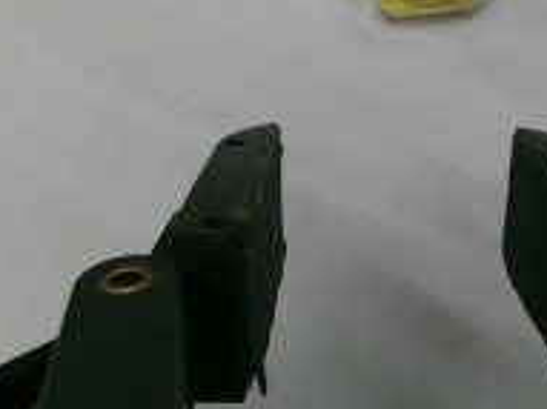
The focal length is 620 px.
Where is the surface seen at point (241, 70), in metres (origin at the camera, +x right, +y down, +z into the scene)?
(-0.008, -0.035, 0.161)

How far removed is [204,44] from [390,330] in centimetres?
9.2

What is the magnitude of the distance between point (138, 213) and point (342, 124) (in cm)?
5.1

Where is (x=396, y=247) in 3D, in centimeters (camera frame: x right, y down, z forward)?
(2.6, 0.9, 13.0)

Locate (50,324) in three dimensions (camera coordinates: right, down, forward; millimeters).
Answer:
(-43, 23, 130)

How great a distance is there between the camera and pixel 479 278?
0.406ft

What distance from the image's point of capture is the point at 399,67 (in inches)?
6.16

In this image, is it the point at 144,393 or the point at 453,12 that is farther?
the point at 453,12

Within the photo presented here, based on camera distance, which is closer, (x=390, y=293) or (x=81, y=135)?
(x=390, y=293)

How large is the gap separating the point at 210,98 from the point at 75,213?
0.137 ft

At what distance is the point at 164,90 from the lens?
161 mm

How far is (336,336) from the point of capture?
0.122 meters

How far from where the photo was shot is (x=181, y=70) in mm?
164

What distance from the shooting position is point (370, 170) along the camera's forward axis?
5.54 inches

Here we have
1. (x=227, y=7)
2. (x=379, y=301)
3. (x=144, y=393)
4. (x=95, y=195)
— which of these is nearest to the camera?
(x=144, y=393)

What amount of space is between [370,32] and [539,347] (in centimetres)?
9.2

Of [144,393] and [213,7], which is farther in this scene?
[213,7]

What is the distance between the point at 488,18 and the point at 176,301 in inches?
5.19

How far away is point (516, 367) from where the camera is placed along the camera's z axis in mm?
114

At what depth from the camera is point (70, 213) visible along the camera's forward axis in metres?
0.144

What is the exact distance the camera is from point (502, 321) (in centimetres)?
11.9

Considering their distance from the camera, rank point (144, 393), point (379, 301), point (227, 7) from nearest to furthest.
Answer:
1. point (144, 393)
2. point (379, 301)
3. point (227, 7)

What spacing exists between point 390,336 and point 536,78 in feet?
0.254
